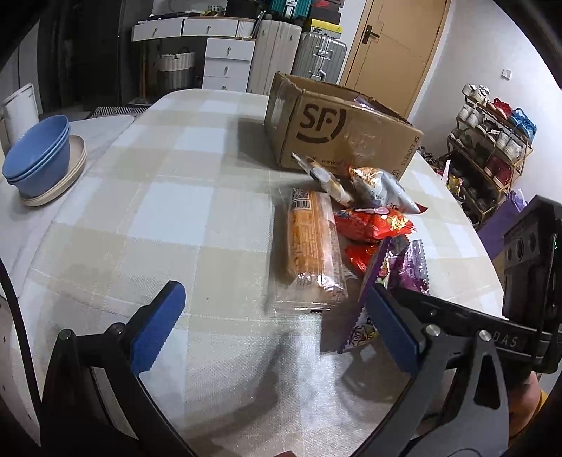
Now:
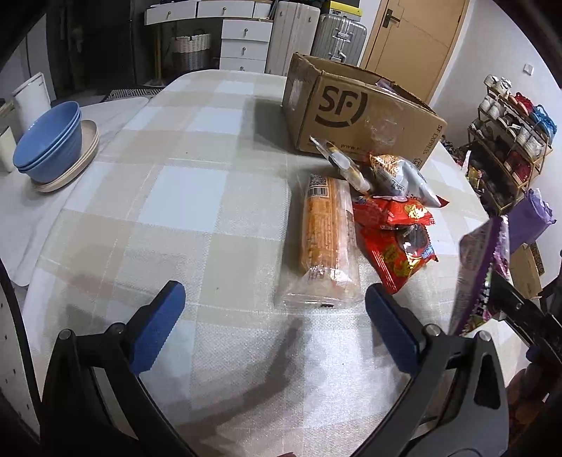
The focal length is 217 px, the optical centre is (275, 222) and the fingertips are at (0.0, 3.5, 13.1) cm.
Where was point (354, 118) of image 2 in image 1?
[334, 134]
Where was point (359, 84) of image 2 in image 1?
[337, 101]
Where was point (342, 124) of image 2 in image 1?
[322, 140]
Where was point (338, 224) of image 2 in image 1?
[321, 233]
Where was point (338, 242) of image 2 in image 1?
[323, 250]
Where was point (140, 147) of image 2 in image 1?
[129, 163]
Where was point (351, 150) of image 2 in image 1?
[331, 166]
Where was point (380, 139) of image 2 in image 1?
[359, 152]
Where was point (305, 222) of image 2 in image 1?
[289, 233]
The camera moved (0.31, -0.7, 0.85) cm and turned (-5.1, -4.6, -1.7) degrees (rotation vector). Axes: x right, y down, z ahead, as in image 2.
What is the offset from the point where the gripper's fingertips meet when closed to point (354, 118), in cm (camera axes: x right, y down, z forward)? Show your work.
Match in image 1: (334, 134)
Lens distortion: too large to triangulate
Depth ≈ 23.2 cm
Right of the camera ≈ 9.7 cm
Down from the camera ≈ -12.7 cm
From the fingertips = (right, down, depth) - fingertips = (9.7, -12.7, 23.2) - (0.0, 3.5, 13.1) = (9.7, -16.2, 10.1) cm
Would closing now pinch that exact spot? no
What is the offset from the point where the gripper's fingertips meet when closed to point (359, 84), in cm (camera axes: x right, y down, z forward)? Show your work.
Match in image 1: (337, 101)
Lens distortion: too large to triangulate
Depth ≈ 19.7 cm
Right of the camera ≈ 9.5 cm
Down from the camera ≈ -15.7 cm
From the fingertips = (right, down, depth) - fingertips = (9.5, -15.7, 19.7) - (0.0, 3.5, 13.1) = (9.5, -19.2, 6.6) cm
Would closing now pinch that exact spot? no
